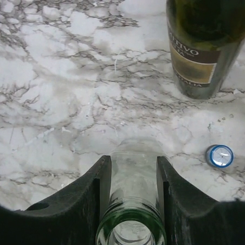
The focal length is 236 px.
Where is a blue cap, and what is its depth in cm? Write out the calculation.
Location: (219, 156)
Edges: (219, 145), (219, 167)
Span in pixels = 167 - 145 = 22 px
True span ≈ 2.7 cm
Distance = focal length * true span / span in pixels = 236 * 2.7 / 22 = 29.0 cm
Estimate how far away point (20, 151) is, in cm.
39.8
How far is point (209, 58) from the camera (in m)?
0.204
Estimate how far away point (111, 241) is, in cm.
11.2
